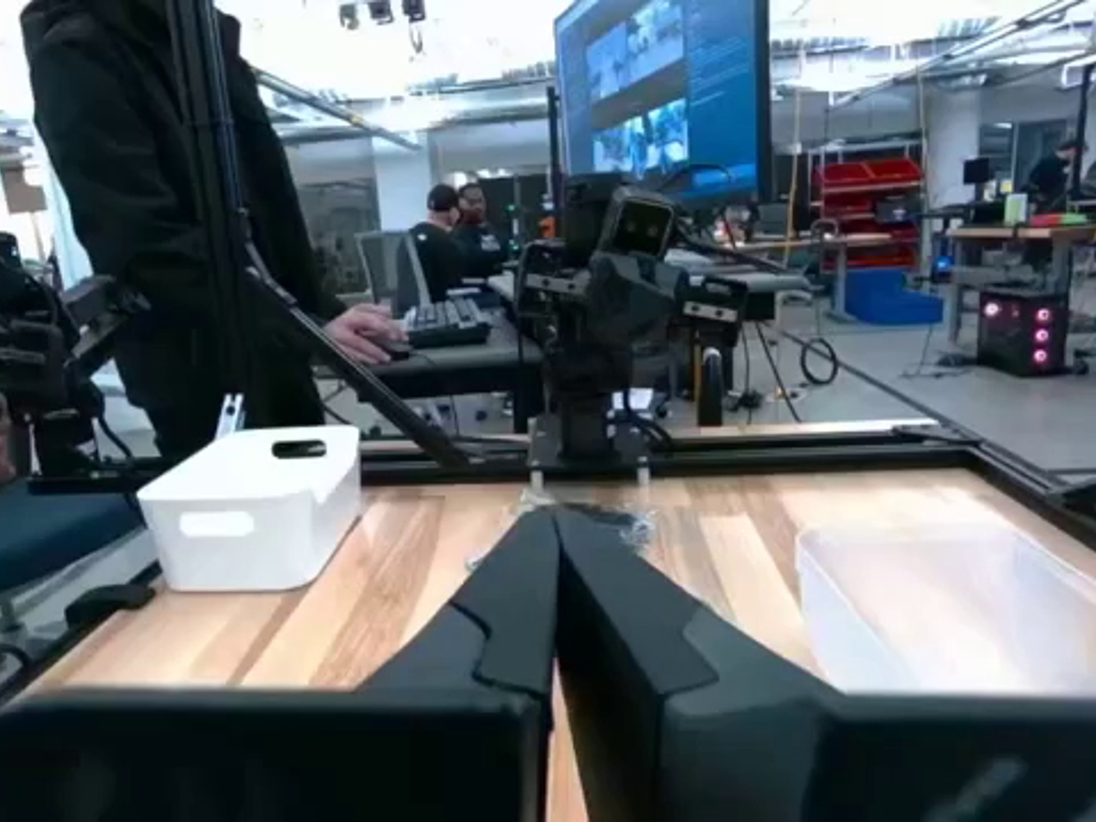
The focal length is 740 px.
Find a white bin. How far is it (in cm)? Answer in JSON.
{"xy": [250, 512], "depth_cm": 55.4}
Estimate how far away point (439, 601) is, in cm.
54.0
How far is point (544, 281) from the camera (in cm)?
57.1
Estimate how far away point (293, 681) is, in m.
0.457
